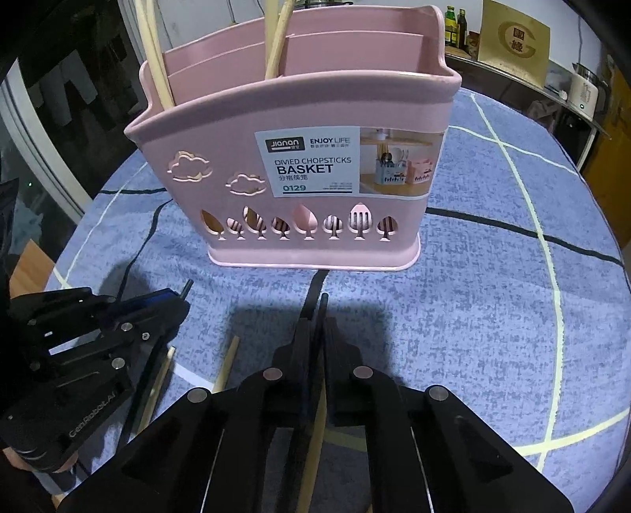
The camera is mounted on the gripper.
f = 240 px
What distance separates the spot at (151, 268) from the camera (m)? 0.166 m.
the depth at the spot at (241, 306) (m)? 0.140 m.
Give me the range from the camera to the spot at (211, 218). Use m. 0.130 m.
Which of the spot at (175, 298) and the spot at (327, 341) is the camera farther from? The spot at (175, 298).
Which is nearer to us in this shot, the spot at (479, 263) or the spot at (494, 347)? The spot at (494, 347).
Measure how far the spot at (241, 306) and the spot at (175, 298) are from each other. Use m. 0.046 m.
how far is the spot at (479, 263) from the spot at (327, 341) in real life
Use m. 0.110 m.
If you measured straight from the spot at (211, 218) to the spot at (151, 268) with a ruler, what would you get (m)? 0.087 m.
